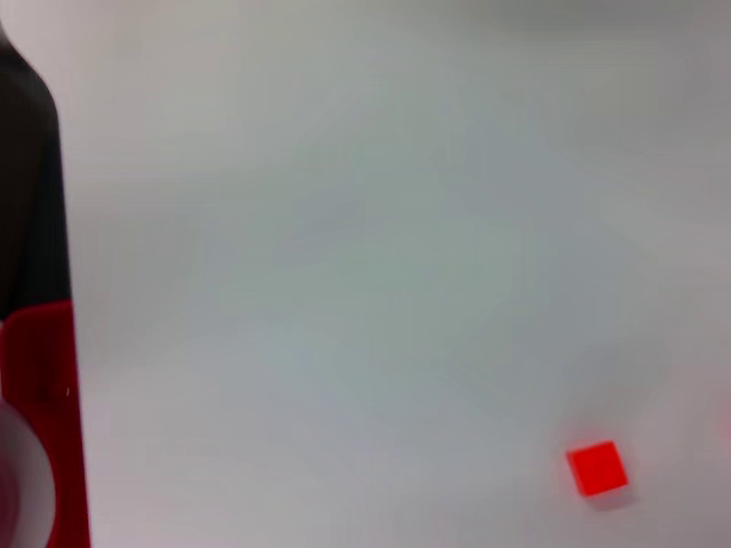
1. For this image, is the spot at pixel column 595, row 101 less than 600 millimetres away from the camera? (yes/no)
yes
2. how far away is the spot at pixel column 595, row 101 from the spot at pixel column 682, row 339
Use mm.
105
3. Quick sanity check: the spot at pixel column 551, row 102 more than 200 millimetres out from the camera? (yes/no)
yes
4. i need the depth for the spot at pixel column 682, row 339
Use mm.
270
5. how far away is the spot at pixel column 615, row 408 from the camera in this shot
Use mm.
265
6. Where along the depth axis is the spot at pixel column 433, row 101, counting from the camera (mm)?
300
